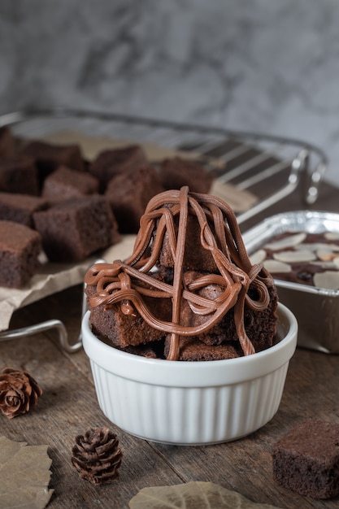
depth to the white ceramic ramekin - 18.6 inches
width of the pine cone near <97, 455> in scene - 0.8 inches
the pine cone near <97, 455> camera range - 18.4 inches
